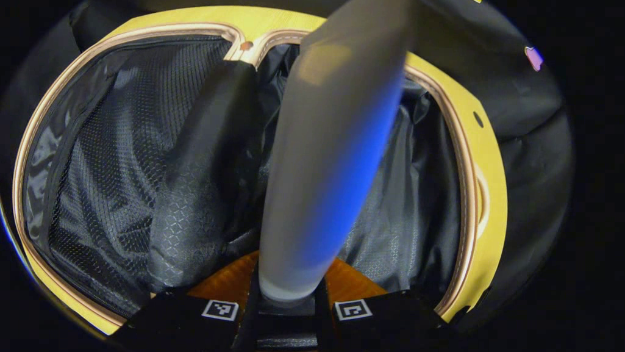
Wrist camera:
How far off is the tall pale tube at 329,150 from whoever took this picture?
2.1 in
How far off is pixel 282,63 from whoever took this picture?
6.2 in
How far off is pixel 294,186 from whoever took this picture?
2.4 in
How far off is pixel 301,284 from whoever took this picture?
3.3 in
How far off is pixel 205,280 from whoever took this picture?
3.1 in
How far off is pixel 166,234 from whoever took this picture?
2.9 in
